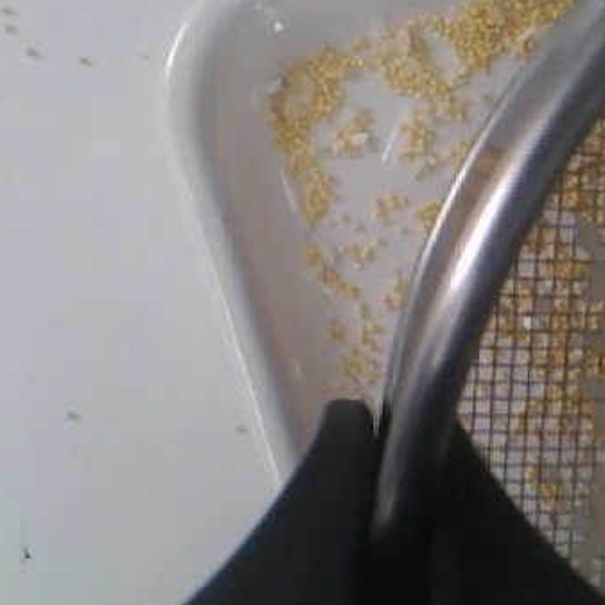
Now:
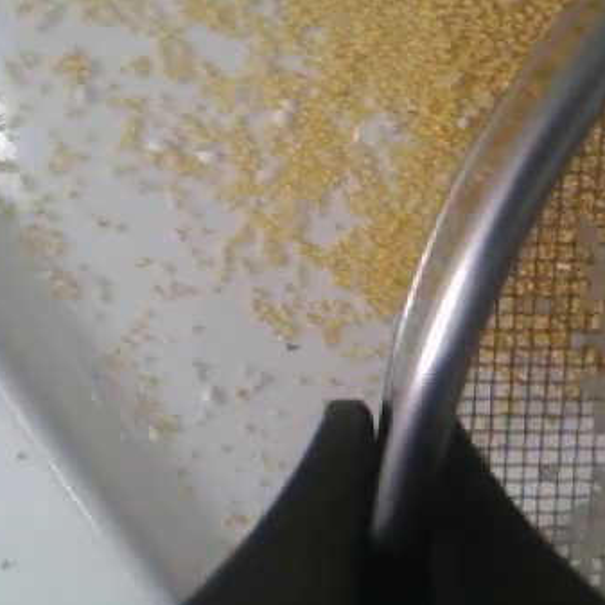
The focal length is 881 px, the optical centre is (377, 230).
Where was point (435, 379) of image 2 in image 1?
moved
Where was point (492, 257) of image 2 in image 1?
moved
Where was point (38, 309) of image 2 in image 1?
hidden
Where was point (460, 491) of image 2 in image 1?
on the gripper
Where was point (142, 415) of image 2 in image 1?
hidden
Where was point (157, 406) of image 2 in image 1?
hidden
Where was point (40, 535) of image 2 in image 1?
out of view
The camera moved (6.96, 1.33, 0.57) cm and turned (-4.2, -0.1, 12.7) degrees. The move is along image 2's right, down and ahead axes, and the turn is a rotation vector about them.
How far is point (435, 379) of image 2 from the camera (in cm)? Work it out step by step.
Match in image 1: it moved, so can't triangulate
Depth ~ 8.7 cm
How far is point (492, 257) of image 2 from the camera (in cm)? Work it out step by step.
Match in image 1: it moved, so can't triangulate
Depth ~ 8.4 cm
